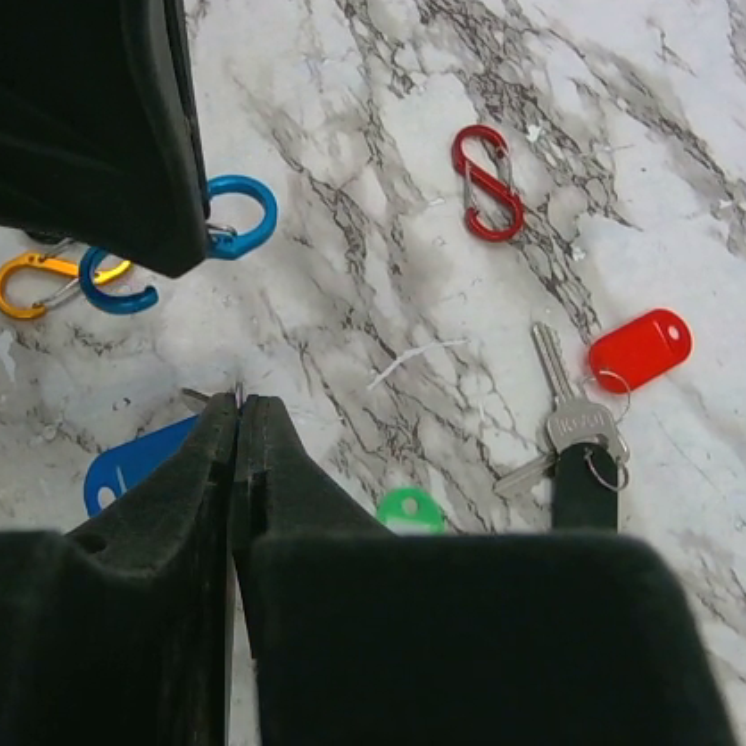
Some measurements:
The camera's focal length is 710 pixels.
Horizontally in the photo, is the path from the red-headed key to the red clip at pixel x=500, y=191 to the right or to the left? Left
Would the gripper, opening to 1.9 inches, be wide enough for the red-headed key? Yes
Where is the red clip vertically in the frame compared to the red-headed key, up or down? Up
